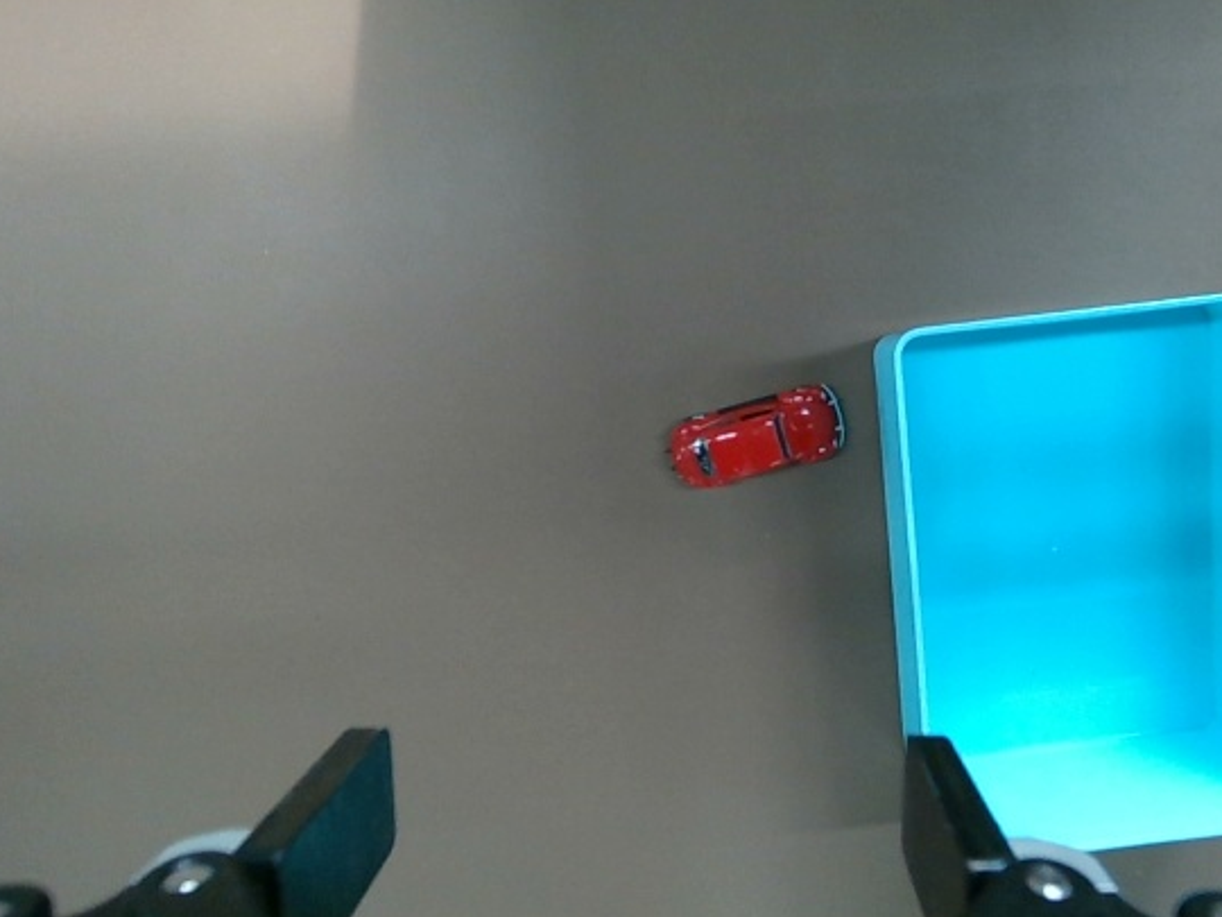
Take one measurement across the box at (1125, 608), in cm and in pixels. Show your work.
Real span ≈ 31.5 cm
Edge pixels: (1104, 307), (1143, 843)
Span in the image = √((1143 − 1104)² + (843 − 307)²) = 537 px
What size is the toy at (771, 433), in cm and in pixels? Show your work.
Real span ≈ 10.5 cm
Edge pixels: (673, 459), (842, 416)
Span in the image = √((842 − 673)² + (459 − 416)²) = 174 px
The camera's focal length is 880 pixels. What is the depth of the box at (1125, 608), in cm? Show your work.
Distance = focal length × real span / span in the image = 880 × 31.5 / 537 = 51.6 cm
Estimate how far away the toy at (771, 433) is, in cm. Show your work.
Distance = focal length × real span / span in the image = 880 × 10.5 / 174 = 53.1 cm
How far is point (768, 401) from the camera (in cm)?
53.2
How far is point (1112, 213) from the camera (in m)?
0.533
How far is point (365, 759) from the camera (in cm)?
13.8
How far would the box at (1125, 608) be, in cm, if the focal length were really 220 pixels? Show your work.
Distance = focal length × real span / span in the image = 220 × 31.5 / 537 = 12.9 cm
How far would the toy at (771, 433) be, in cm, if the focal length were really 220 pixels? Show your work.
Distance = focal length × real span / span in the image = 220 × 10.5 / 174 = 13.3 cm
